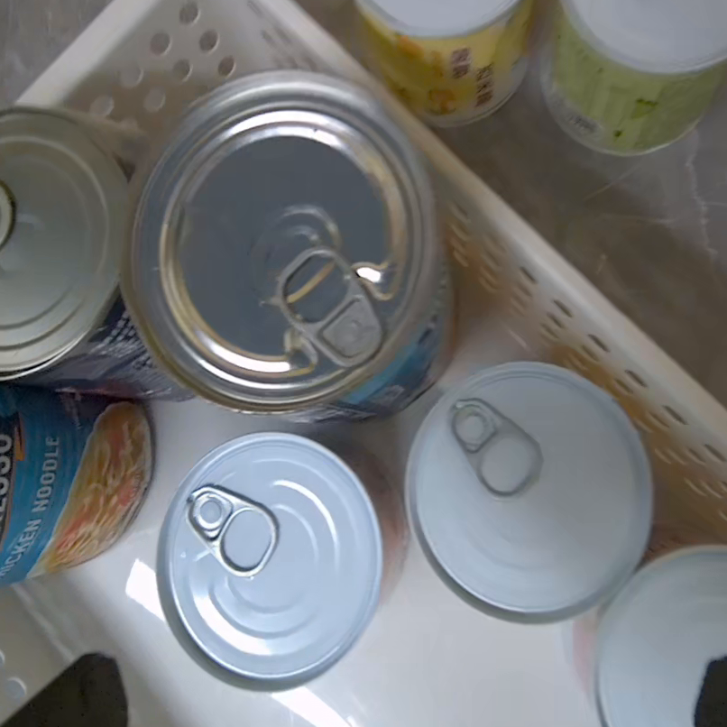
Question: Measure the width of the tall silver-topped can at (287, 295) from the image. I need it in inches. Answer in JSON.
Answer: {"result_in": 3.2}

